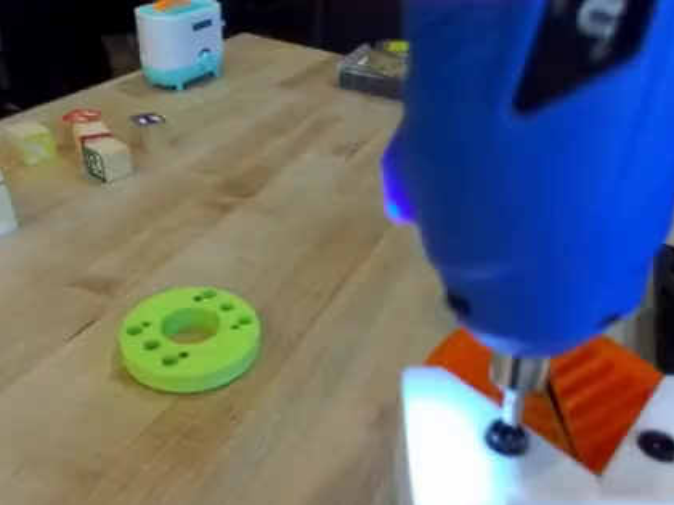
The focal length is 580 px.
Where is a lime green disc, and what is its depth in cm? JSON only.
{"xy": [193, 329], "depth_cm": 40.1}
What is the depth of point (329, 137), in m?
0.710
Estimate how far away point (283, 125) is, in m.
0.721
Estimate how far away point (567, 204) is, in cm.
7.1
